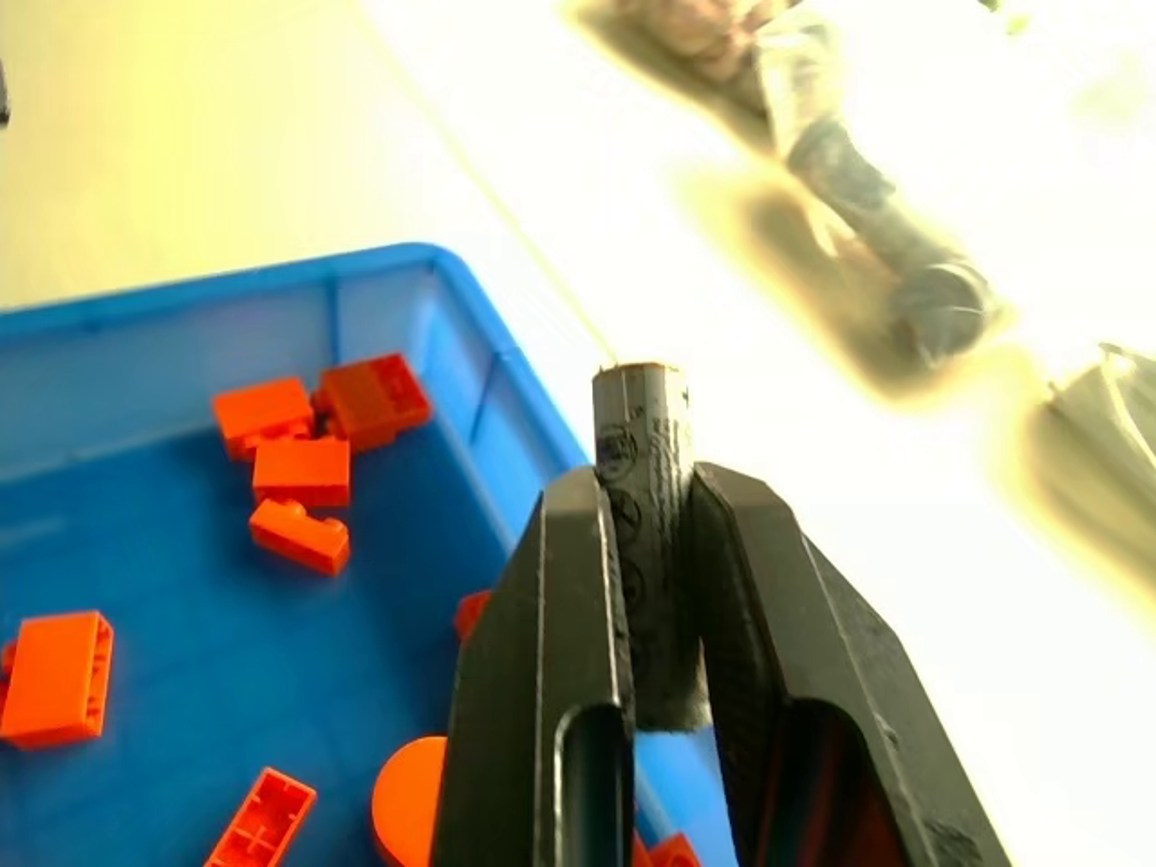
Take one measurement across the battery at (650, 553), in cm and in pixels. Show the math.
Real span ≈ 4.7 cm
Edges: (638, 364), (662, 730)
Apparent span = sqrt((662 - 638)^2 + (730 - 364)^2) = 367 px
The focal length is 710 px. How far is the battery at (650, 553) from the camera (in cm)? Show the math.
Distance = focal length * real span / apparent span = 710 * 4.7 / 367 = 9.1 cm
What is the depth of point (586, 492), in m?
0.085
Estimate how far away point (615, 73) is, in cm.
50.5
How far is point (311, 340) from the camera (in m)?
0.252
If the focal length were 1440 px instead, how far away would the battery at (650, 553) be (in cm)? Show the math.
Distance = focal length * real span / apparent span = 1440 * 4.7 / 367 = 18.4 cm
